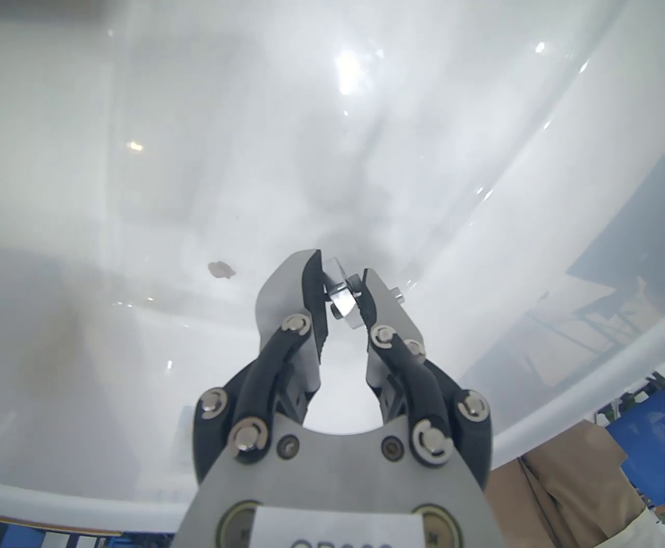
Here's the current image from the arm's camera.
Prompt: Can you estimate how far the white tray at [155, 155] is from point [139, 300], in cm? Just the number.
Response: 8.4

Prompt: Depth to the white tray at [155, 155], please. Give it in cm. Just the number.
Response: 9.8

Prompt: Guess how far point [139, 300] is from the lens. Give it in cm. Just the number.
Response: 13.8

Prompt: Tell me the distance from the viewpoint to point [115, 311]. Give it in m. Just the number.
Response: 0.139

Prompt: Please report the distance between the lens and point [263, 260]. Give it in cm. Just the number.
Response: 13.6

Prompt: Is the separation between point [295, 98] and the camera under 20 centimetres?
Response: Yes

